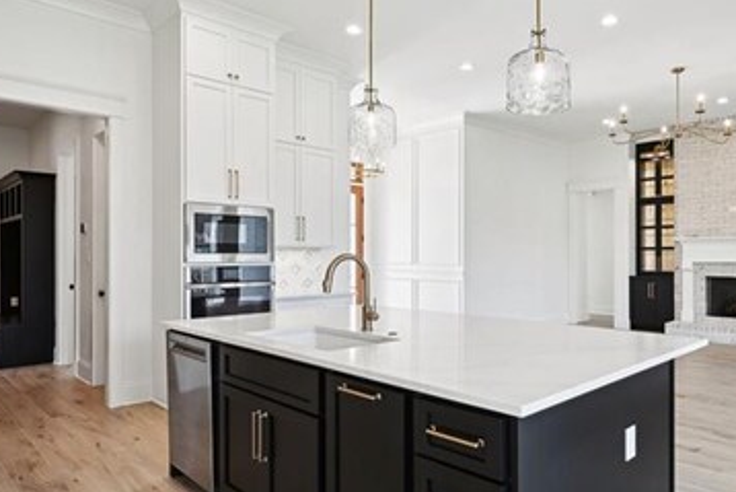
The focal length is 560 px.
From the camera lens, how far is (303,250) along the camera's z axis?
573 cm

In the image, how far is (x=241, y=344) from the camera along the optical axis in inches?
101

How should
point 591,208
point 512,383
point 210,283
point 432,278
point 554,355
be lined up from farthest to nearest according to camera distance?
point 591,208, point 432,278, point 210,283, point 554,355, point 512,383

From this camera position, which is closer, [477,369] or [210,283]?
[477,369]

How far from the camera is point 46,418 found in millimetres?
4544

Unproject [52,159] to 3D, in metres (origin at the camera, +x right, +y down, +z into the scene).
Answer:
(-3.48, -0.97, 7.09)

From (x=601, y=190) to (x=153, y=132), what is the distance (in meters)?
6.88

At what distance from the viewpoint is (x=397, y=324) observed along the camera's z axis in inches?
109

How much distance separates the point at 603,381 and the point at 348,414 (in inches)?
34.1

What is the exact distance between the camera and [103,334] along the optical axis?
5.50 meters

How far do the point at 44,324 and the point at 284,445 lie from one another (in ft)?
17.9

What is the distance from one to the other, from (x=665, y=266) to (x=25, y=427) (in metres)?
8.14

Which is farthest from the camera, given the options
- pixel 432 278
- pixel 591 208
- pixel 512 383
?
pixel 591 208

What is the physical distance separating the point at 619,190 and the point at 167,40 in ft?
22.6

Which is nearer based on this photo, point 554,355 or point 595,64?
point 554,355

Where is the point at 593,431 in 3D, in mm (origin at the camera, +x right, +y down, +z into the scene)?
(700, 573, 1623)

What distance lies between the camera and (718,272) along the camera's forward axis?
733 cm

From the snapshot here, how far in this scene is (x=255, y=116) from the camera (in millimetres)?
4962

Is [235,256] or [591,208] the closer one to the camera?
[235,256]

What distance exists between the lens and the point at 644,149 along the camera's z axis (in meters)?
8.44

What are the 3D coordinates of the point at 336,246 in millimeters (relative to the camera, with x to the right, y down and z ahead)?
(-274, 4, 5886)

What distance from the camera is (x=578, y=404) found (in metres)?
1.57

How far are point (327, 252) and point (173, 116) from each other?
1949 mm
